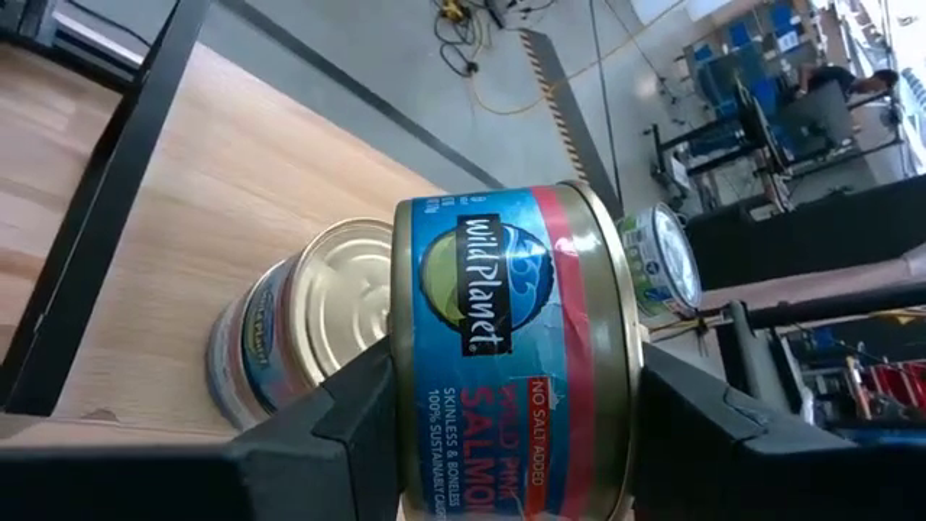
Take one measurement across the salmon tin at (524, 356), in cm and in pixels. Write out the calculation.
True span ≈ 4.4 cm
Endpoints: (393, 368), (641, 346)
Span in pixels = √((641 − 393)² + (368 − 346)²) = 249 px
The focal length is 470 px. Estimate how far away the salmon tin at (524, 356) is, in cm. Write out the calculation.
Depth = focal length × true span ÷ span in pixels = 470 × 4.4 ÷ 249 = 8.3 cm
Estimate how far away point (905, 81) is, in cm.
408.0
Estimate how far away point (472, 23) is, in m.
2.670
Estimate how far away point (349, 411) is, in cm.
6.6
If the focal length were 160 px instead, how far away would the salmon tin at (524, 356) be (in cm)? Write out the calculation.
Depth = focal length × true span ÷ span in pixels = 160 × 4.4 ÷ 249 = 2.8 cm
